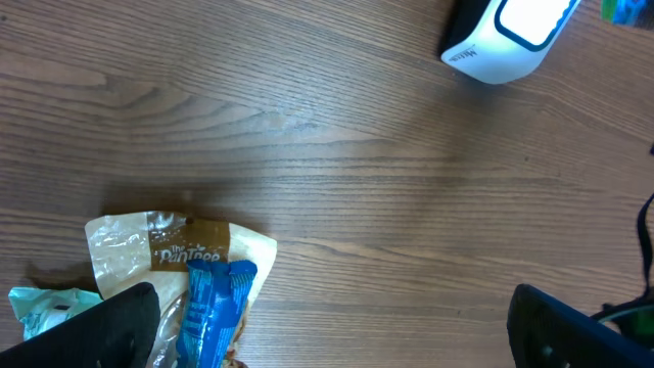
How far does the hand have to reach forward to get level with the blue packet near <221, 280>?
135 mm
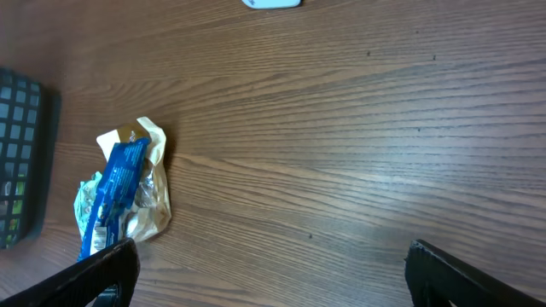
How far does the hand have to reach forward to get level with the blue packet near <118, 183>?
250 mm
